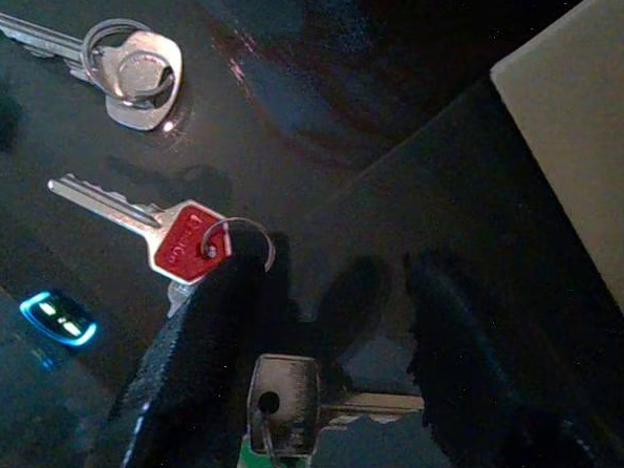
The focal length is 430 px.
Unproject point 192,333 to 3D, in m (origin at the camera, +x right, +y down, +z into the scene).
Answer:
(-0.020, 0.016, 0.071)

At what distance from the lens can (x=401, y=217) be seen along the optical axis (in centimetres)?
13.1

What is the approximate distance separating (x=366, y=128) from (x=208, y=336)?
0.087 m

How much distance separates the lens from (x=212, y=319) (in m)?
0.075

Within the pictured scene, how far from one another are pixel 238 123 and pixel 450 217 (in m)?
0.071

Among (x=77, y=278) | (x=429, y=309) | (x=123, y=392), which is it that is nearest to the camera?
(x=123, y=392)

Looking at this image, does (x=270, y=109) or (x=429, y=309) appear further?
(x=270, y=109)

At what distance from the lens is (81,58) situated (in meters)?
0.119

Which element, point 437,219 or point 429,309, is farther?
point 437,219

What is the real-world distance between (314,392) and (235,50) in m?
0.102

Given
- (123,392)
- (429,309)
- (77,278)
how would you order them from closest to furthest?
(123,392), (429,309), (77,278)

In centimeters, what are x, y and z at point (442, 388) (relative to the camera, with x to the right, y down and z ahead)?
(2.6, 3.1, 8.5)

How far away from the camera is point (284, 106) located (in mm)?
132

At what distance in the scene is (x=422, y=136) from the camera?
13.2cm

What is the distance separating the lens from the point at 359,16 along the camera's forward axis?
0.434 ft

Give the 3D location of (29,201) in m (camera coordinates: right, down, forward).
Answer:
(-0.081, -0.009, 0.120)

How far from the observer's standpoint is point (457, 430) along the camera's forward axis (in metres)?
0.076

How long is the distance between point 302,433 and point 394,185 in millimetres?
74

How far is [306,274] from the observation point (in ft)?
0.427

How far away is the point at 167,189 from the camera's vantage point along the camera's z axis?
0.125 m

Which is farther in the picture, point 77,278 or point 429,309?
point 77,278

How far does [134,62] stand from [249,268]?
7.3 centimetres

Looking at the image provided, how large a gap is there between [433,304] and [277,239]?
0.187 ft
